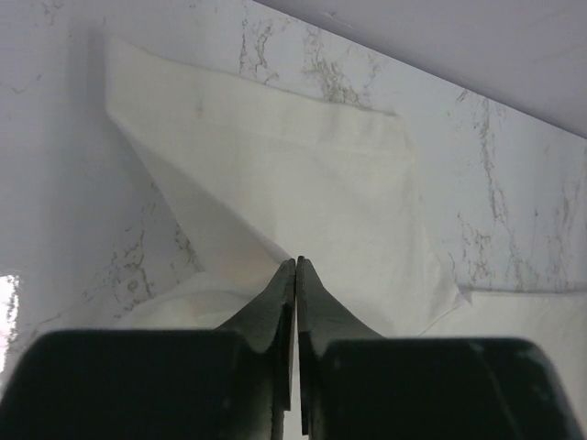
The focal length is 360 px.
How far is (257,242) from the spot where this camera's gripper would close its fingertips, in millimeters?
44

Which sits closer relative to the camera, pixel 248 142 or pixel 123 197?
pixel 123 197

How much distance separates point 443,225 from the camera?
27.4cm

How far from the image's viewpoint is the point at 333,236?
0.215 m

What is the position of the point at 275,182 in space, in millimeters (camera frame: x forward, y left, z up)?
(191, 12, 20)

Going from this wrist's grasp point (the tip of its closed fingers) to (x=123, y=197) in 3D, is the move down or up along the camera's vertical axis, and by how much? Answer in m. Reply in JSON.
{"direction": "up", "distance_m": 0.029}

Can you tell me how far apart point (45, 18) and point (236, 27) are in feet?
0.259

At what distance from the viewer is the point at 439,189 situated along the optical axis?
269mm

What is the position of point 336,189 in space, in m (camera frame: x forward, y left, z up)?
(0.214, -0.022, 0.019)

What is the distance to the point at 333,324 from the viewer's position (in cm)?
8.1

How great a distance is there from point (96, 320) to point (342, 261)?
13.3 cm

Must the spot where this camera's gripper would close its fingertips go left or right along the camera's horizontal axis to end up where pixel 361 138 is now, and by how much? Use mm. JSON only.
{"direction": "right", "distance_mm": 41}

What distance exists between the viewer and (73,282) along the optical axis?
0.471 ft

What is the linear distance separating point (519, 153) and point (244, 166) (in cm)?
28.0

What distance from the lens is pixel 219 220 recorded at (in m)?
0.176

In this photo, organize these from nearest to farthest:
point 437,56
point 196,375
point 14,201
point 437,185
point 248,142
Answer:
point 196,375
point 14,201
point 248,142
point 437,56
point 437,185

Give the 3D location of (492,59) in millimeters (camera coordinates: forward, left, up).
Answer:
(239, -130, 109)

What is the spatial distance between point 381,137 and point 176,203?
0.136m

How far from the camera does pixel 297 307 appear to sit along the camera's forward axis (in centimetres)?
9.6

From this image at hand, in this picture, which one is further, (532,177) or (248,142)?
(532,177)

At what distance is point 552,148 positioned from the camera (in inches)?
14.47

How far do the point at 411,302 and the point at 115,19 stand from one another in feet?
0.782

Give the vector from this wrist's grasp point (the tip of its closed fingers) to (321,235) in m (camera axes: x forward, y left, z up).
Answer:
(0.061, -0.015, 0.011)

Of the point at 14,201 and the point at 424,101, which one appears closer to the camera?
the point at 14,201

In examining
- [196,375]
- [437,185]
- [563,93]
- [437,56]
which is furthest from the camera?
[563,93]

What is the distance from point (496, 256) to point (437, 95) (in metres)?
0.155

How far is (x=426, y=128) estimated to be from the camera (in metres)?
0.257
